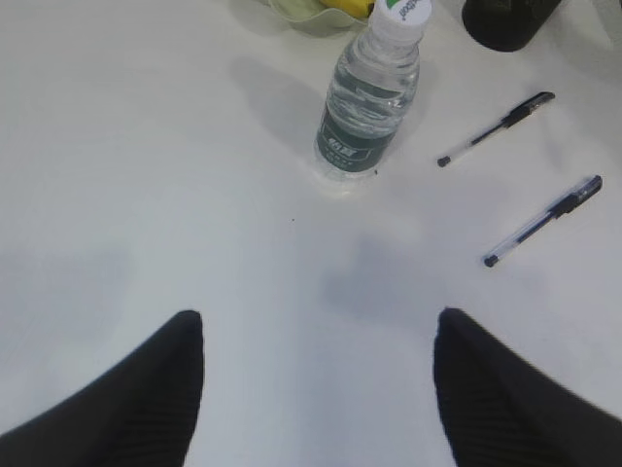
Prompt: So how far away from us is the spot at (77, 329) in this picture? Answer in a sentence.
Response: It's 34.7 cm away.

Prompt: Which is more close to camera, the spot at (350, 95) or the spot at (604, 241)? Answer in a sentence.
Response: The spot at (350, 95) is in front.

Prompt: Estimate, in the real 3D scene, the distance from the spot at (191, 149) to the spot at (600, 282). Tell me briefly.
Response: Roughly 37.3 cm in a straight line.

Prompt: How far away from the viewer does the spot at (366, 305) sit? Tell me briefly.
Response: About 38.3 cm.

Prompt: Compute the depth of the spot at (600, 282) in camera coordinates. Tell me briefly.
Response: Around 42.1 cm.

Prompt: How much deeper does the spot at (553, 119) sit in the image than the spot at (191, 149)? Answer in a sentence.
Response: That's about 6.8 cm.

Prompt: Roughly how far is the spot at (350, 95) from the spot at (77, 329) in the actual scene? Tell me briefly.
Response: Looks like 25.4 cm.

